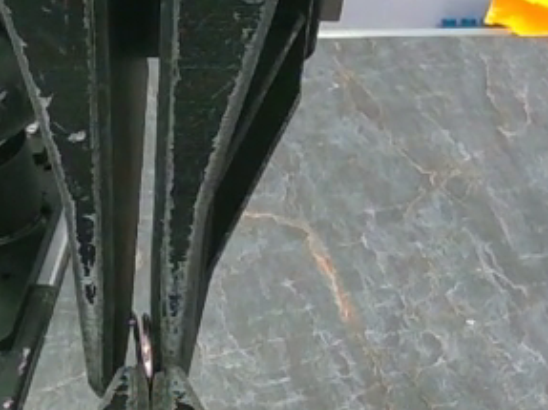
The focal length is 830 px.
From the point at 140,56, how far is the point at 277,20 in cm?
2.8

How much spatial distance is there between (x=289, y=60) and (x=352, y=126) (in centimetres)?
41.6

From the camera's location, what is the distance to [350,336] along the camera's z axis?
0.445m

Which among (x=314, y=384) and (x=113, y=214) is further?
(x=314, y=384)

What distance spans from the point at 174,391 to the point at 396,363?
32.0cm

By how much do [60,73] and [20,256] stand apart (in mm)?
367

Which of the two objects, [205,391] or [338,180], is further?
[338,180]

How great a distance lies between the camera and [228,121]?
13.7 cm

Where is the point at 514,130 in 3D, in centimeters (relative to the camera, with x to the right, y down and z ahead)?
(15.6, -4.8, 57.9)

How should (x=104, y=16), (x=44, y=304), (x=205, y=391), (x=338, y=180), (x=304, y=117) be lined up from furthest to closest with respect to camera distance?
(x=304, y=117), (x=338, y=180), (x=44, y=304), (x=205, y=391), (x=104, y=16)

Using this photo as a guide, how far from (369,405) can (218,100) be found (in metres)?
0.306

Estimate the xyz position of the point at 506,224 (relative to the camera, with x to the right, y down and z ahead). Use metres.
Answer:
(0.135, 0.012, 0.510)

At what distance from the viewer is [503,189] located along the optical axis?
53.4 cm

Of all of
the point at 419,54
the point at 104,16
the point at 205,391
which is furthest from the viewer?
the point at 419,54

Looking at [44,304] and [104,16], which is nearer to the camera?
[104,16]

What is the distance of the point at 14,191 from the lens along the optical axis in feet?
1.532

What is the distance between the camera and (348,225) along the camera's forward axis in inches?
20.09

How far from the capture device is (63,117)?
0.135 meters

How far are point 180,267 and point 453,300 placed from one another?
345mm

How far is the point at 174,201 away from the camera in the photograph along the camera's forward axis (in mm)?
139

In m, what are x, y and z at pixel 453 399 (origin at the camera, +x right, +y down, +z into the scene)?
(0.087, 0.097, 0.415)

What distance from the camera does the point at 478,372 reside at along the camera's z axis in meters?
0.427

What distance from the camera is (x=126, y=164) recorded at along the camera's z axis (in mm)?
147
